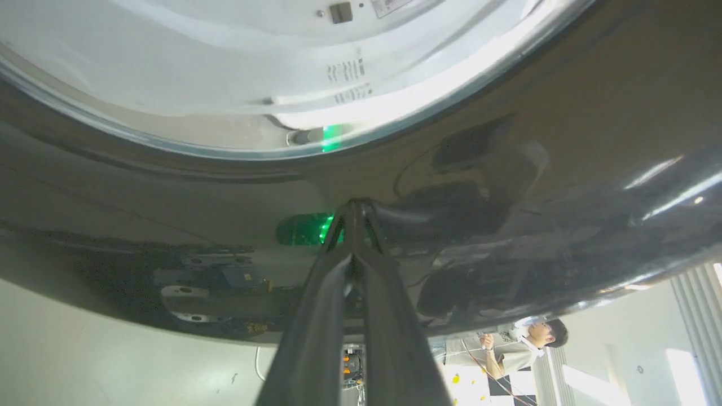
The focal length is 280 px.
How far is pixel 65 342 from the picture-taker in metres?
0.396

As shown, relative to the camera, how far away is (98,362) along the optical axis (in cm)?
44.1

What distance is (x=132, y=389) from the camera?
0.488m

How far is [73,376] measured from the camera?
1.307ft
